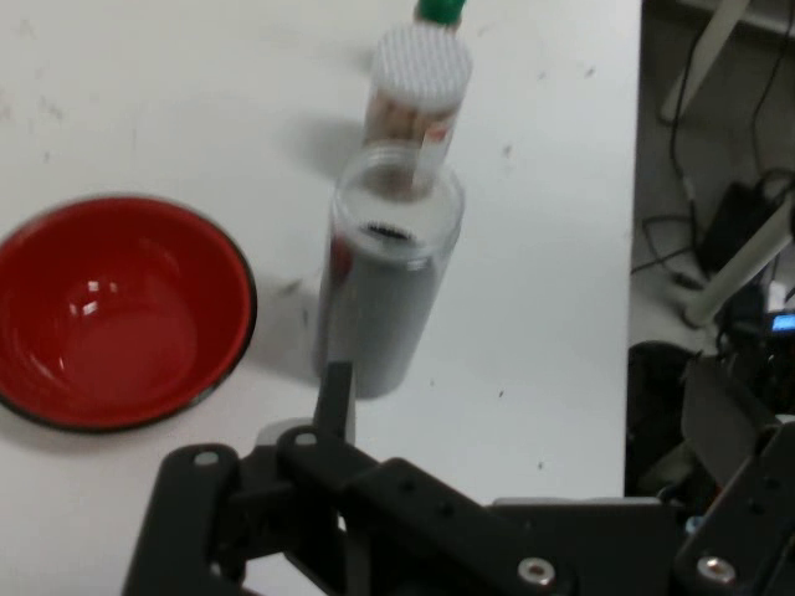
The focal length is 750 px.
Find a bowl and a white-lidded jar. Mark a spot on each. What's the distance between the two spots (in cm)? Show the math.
Bowl: at (128, 294), depth ≈ 48.5 cm
White-lidded jar: at (424, 62), depth ≈ 48.0 cm
Gap in the image plane ≈ 24.0 cm
Depth gap = 48.5 − 48.0 = 0.5 cm
Distance = √(gap in the image plane² + depth gap²) = √(24.0² + 0.5²) = 24.0 cm
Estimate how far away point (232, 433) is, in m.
0.461
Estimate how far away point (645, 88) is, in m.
1.487
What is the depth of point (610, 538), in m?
0.110
